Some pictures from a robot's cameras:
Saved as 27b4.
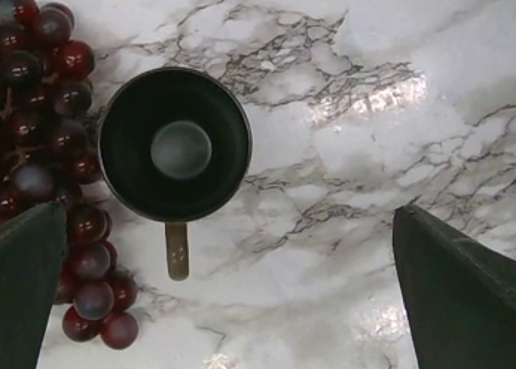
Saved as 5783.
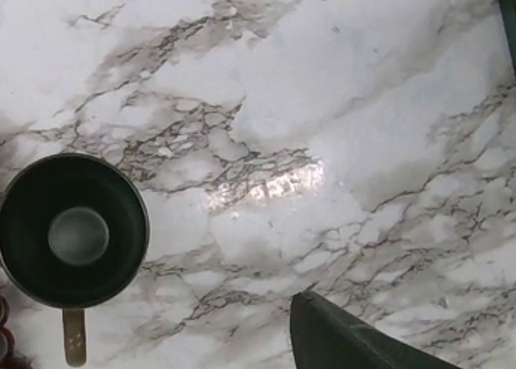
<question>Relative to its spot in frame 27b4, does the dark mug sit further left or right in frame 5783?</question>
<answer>left</answer>
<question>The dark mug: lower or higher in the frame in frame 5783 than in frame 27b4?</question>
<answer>lower</answer>
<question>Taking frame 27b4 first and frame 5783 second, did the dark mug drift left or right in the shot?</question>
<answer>left</answer>
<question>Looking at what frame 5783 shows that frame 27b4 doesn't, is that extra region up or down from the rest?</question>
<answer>up</answer>
